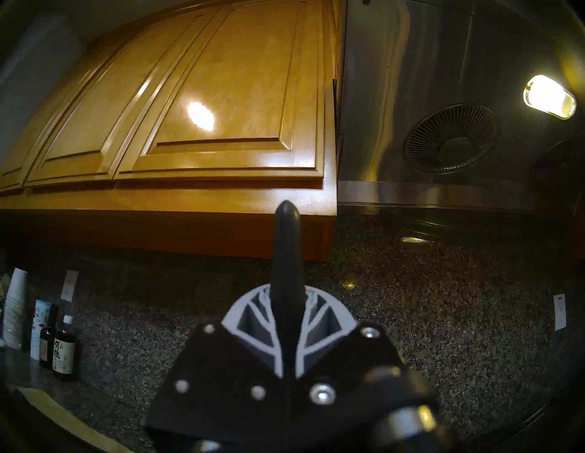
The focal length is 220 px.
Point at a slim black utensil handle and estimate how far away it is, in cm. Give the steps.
Position in the image: (287, 282)
Edges: (270, 291), (304, 288)
Span in the image = √((304 - 270)² + (291 - 288)²) = 34 px
True span ≈ 1.6 cm
Depth = focal length · true span / span in the image = 220 · 1.6 / 34 = 10.4 cm
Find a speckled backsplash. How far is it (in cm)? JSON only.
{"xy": [464, 307], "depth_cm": 50.6}
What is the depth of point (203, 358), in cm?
6.5
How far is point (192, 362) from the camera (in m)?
0.063
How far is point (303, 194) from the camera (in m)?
0.362
